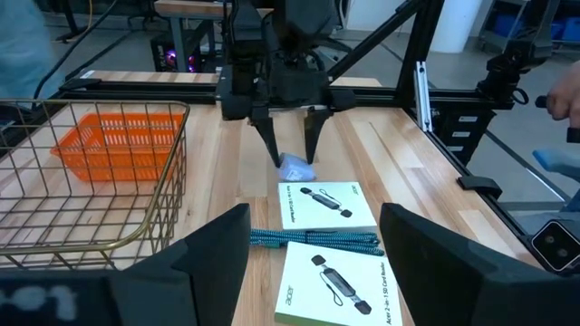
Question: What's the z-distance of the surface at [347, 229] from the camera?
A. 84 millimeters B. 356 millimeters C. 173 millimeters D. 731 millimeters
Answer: B

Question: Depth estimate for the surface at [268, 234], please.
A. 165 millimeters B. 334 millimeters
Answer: B

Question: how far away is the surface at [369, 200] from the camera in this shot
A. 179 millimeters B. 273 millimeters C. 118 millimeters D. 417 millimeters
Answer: D

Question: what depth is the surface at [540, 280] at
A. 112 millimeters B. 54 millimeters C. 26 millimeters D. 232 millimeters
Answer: B

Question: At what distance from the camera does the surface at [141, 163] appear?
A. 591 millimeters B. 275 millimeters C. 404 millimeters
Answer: C

